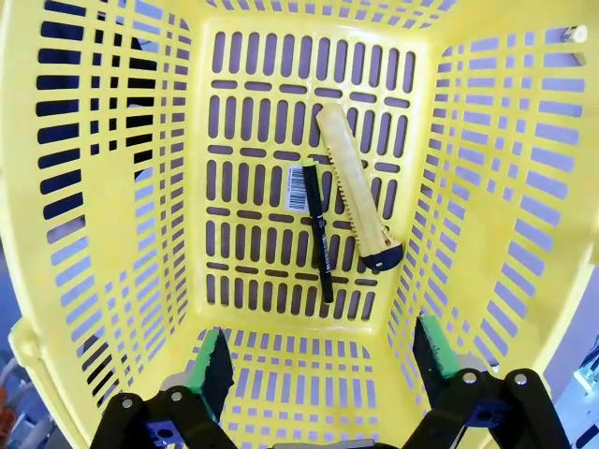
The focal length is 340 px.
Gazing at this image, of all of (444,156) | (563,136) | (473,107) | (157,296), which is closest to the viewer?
(563,136)

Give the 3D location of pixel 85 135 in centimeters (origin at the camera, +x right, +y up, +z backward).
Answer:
(-10.7, 4.6, -14.3)

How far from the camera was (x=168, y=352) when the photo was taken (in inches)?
10.47

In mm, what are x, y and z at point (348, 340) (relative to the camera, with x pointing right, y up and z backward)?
(50, -111, -315)

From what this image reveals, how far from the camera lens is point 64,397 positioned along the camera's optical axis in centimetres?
14.2

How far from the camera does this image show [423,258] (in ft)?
0.824

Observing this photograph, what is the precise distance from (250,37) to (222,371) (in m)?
0.238

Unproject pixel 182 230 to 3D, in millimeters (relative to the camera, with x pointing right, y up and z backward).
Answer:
(-98, -3, -278)

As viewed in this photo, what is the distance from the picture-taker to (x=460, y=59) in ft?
0.639

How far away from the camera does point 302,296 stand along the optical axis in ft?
1.035

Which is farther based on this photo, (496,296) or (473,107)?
(473,107)

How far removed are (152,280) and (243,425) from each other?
0.428 ft

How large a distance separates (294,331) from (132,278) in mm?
170

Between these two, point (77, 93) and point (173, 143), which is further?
point (173, 143)

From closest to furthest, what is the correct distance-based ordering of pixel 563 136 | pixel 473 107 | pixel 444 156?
pixel 563 136, pixel 473 107, pixel 444 156

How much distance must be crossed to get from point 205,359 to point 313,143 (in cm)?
19.6

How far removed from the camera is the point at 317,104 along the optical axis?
25.7 centimetres

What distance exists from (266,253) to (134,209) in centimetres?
13.1

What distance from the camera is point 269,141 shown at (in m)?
0.267

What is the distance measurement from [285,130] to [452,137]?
0.421 feet

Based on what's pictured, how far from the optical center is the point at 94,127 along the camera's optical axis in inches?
5.91

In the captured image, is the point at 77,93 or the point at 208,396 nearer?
the point at 208,396

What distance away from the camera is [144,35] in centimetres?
16.9
